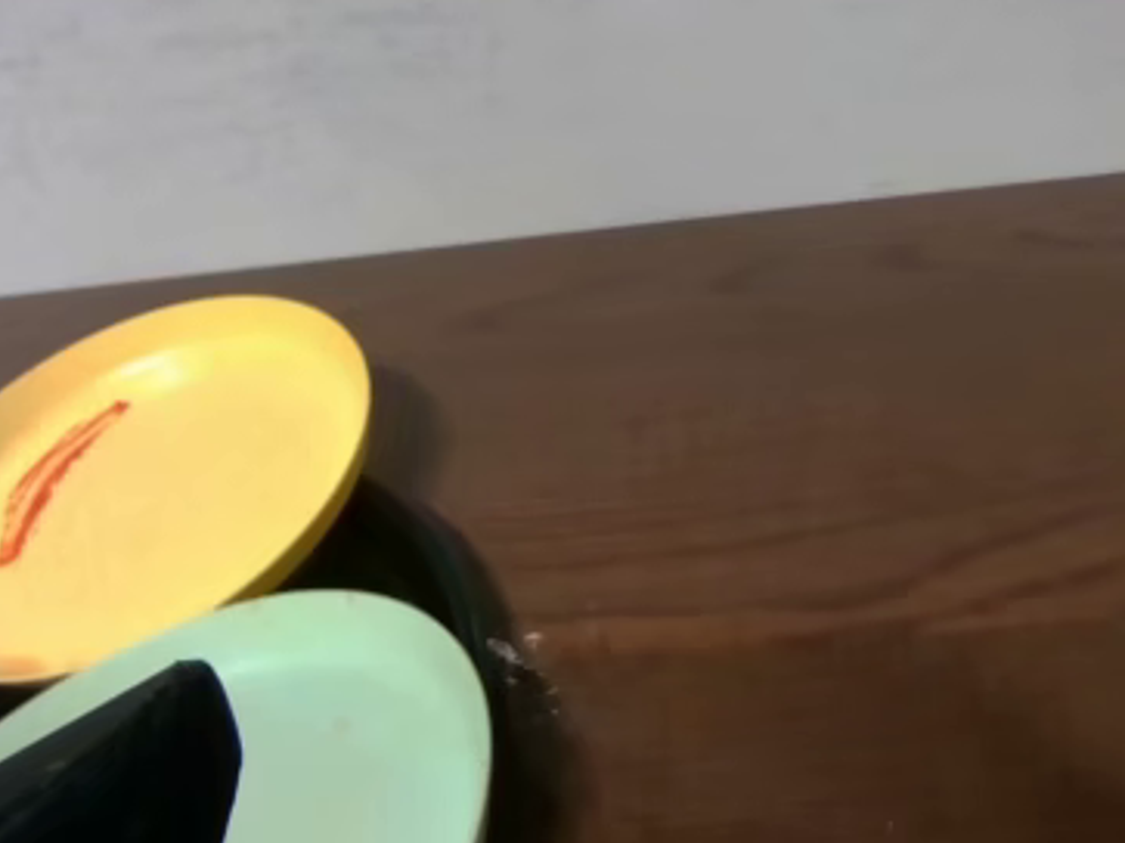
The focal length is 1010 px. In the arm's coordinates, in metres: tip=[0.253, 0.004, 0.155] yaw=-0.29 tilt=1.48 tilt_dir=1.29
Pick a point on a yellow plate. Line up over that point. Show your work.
Yellow plate: at (125, 478)
Where the gripper would land: below the image
Error right in the image ~ -0.247 m
Error up in the image ~ 0.253 m
Image right, in the arm's axes = (cos(yaw), sin(yaw)) = (cos(-0.29), sin(-0.29)) = (0.958, -0.286)
Image up, in the arm's axes = (-sin(yaw), cos(yaw)) = (0.286, 0.958)
Move = error right * image right + error up * image up = -0.247 * (0.958, -0.286) + 0.253 * (0.286, 0.958) = (-0.164, 0.313) m
Target = tip + move = (0.253, 0.004) + (-0.164, 0.313) = (0.089, 0.317) m
Length of the move = sqrt((-0.164)**2 + 0.313**2) = 0.353 m
Lined up already (within 0.02 m)? 0.353 >= 0.02, so no
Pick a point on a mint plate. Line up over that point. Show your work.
Mint plate: at (323, 717)
Where the gripper would land: below the image
Error right in the image ~ -0.128 m
Error up in the image ~ 0.136 m
Image right, in the arm's axes = (cos(yaw), sin(yaw)) = (cos(-0.29), sin(-0.29)) = (0.958, -0.286)
Image up, in the arm's axes = (-sin(yaw), cos(yaw)) = (0.286, 0.958)
Move = error right * image right + error up * image up = -0.128 * (0.958, -0.286) + 0.136 * (0.286, 0.958) = (-0.084, 0.167) m
Target = tip + move = (0.253, 0.004) + (-0.084, 0.167) = (0.169, 0.171) m
Length of the move = sqrt((-0.084)**2 + 0.167**2) = 0.187 m
Lined up already (within 0.02 m)? 0.187 >= 0.02, so no
